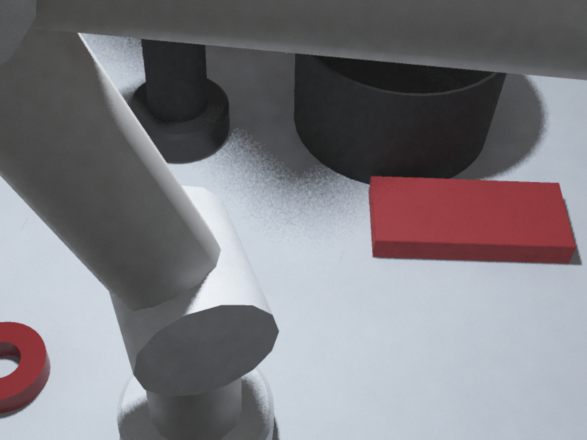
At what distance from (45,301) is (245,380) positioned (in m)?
0.193

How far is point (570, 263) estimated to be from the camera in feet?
2.512

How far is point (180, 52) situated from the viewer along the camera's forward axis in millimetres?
755

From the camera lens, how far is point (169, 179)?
435 millimetres

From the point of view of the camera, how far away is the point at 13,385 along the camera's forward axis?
2.114ft

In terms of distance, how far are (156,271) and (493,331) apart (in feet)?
1.189

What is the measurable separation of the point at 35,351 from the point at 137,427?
0.113m

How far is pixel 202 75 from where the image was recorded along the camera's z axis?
0.792 meters

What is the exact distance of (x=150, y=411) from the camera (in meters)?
0.600

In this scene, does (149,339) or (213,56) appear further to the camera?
(213,56)

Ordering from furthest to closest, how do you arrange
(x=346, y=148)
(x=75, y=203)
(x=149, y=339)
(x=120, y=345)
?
(x=346, y=148)
(x=120, y=345)
(x=149, y=339)
(x=75, y=203)

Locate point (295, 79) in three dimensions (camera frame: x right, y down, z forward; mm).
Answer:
(2, -133, 830)

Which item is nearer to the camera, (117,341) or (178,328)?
(178,328)

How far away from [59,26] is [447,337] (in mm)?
471

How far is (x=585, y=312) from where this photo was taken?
0.731 meters

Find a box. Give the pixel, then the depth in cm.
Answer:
(469,220), 76.4 cm

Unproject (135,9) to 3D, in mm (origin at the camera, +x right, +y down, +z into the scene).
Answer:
(-57, -76, 318)

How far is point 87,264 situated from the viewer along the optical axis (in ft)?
1.457
